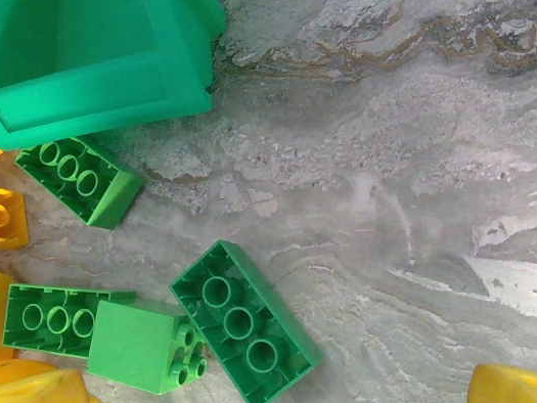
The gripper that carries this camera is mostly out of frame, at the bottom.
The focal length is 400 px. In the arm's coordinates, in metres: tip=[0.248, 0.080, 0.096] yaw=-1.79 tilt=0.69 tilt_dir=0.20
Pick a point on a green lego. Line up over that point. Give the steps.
Green lego: pixel (51, 319)
Going straight down, the gripper lands at: (340, 350)
Offset right in the picture: about -0.135 m
Offset up in the picture: about 0.015 m
Picture right, in the arm's axes = (cos(yaw), sin(yaw)) = (cos(-1.79), sin(-1.79)) = (-0.217, -0.976)
Picture up, in the arm's axes = (-sin(yaw), cos(yaw)) = (0.976, -0.217)
Move = offset right * picture right + offset up * picture up = -0.135 * (-0.217, -0.976) + 0.015 * (0.976, -0.217) = (0.044, 0.129) m
New position = tip + move = (0.248, 0.080) + (0.044, 0.129) = (0.292, 0.209) m
Length of the move = sqrt(0.044^2 + 0.129^2) = 0.136 m
Lined up before moving (within 0.02 m)? 0.136 >= 0.02, so no
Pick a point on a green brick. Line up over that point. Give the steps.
Green brick: pixel (81, 174)
Going straight down, the gripper lands at: (340, 350)
Offset right in the picture: about -0.120 m
Offset up in the picture: about 0.086 m
Picture right, in the arm's axes = (cos(yaw), sin(yaw)) = (cos(-1.79), sin(-1.79)) = (-0.217, -0.976)
Picture up, in the arm's axes = (-sin(yaw), cos(yaw)) = (0.976, -0.217)
Move = offset right * picture right + offset up * picture up = -0.120 * (-0.217, -0.976) + 0.086 * (0.976, -0.217) = (0.110, 0.098) m
New position = tip + move = (0.248, 0.080) + (0.110, 0.098) = (0.358, 0.178) m
Length of the move = sqrt(0.110^2 + 0.098^2) = 0.147 m
Lined up before moving (within 0.02 m)? 0.147 >= 0.02, so no
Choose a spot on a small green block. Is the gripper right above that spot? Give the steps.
Small green block: pixel (146, 345)
Going straight down, the gripper lands at: (340, 350)
Offset right in the picture: about -0.073 m
Offset up in the picture: about 0.005 m
Picture right, in the arm's axes = (cos(yaw), sin(yaw)) = (cos(-1.79), sin(-1.79)) = (-0.217, -0.976)
Picture up, in the arm's axes = (-sin(yaw), cos(yaw)) = (0.976, -0.217)
Move = offset right * picture right + offset up * picture up = -0.073 * (-0.217, -0.976) + 0.005 * (0.976, -0.217) = (0.021, 0.070) m
New position = tip + move = (0.248, 0.080) + (0.021, 0.070) = (0.269, 0.150) m
Length of the move = sqrt(0.021^2 + 0.070^2) = 0.073 m
Lined up (within 0.02 m)? 0.073 >= 0.02, so no
